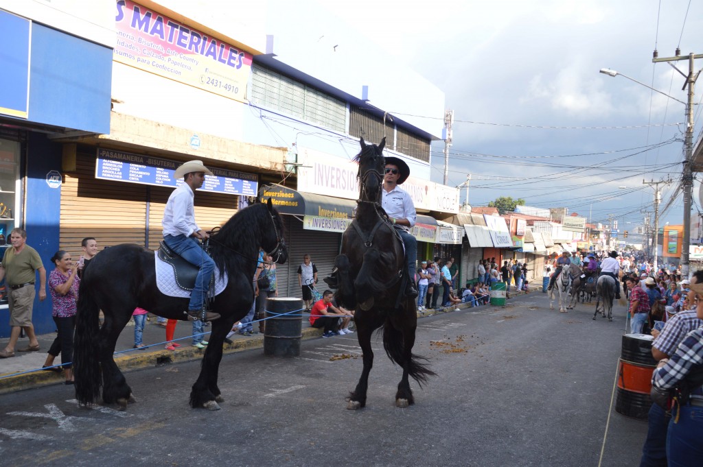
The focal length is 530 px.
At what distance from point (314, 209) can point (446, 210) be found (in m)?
12.4

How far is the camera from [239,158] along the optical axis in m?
13.7

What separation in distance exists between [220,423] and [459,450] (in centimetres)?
248

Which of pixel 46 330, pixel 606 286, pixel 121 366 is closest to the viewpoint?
pixel 121 366

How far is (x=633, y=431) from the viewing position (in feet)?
20.2

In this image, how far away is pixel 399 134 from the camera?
995 inches

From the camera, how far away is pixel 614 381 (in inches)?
340

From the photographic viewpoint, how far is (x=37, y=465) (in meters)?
4.38

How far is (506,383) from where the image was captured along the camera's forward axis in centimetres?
798

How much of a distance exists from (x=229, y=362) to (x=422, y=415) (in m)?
4.07

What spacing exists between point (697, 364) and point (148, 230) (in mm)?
11432

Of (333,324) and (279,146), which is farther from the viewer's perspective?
(279,146)

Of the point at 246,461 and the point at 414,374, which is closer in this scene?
the point at 246,461

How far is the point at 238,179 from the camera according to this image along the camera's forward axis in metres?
14.6

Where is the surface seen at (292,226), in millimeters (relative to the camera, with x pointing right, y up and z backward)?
(-1865, 216, -16609)

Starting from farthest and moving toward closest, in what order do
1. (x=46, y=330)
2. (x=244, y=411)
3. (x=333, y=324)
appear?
(x=333, y=324)
(x=46, y=330)
(x=244, y=411)

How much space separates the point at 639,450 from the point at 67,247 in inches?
402

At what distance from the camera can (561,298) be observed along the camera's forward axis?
21.5 m

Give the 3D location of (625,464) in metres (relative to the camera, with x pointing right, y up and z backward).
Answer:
(2.62, -2.22, -5.07)

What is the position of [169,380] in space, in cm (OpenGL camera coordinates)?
(-259, -210, -752)

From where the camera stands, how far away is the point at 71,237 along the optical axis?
1061 centimetres

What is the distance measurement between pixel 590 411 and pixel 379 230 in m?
3.75
